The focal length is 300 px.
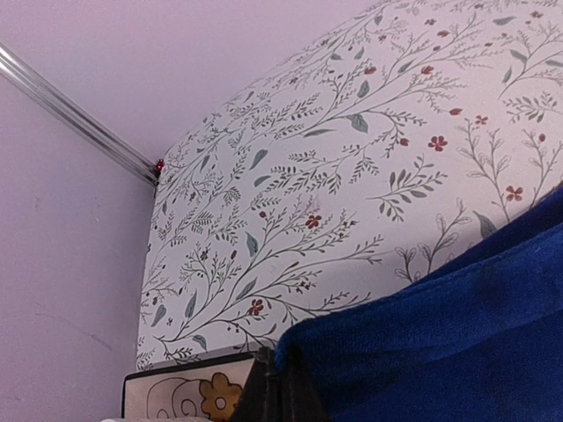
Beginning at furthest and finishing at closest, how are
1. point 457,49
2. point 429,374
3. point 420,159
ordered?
point 457,49
point 420,159
point 429,374

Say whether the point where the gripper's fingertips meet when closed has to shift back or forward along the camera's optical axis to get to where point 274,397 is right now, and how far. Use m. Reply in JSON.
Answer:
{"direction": "back", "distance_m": 0.027}

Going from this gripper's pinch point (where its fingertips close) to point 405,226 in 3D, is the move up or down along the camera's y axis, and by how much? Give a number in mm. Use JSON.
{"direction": "up", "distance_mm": 37}

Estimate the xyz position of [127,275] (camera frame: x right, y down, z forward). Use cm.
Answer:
(-25.0, 11.5, 44.7)

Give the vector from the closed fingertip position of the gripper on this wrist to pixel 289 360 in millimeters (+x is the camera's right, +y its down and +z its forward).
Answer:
(3, -6, -12)

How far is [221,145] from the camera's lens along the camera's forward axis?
44.0 centimetres

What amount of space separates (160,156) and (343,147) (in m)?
0.434

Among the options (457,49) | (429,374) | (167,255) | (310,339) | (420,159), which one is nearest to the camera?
(310,339)

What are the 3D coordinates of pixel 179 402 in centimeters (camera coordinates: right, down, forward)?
(-9.1, 18.0, 22.6)

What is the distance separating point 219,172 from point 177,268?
5.49 inches

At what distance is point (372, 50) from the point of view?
343 mm

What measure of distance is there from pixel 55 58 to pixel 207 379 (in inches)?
21.58

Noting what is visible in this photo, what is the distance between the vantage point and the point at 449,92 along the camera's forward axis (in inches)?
9.40

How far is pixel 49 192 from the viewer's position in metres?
0.378

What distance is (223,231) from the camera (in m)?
0.330

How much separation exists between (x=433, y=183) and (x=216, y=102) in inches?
16.60

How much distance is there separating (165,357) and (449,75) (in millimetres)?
419

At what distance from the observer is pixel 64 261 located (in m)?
0.357

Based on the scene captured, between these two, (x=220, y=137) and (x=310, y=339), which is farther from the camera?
(x=220, y=137)

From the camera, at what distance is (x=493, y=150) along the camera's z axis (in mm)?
188

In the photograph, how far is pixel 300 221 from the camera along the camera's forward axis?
272 millimetres

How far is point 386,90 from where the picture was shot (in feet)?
0.952

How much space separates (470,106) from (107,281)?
51.8cm

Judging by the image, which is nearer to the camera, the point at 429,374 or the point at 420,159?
the point at 429,374

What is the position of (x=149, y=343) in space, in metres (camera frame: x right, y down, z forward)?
(-0.155, 0.164, 0.312)

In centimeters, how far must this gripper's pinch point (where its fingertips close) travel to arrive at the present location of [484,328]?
12.3

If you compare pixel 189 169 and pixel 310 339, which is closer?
pixel 310 339
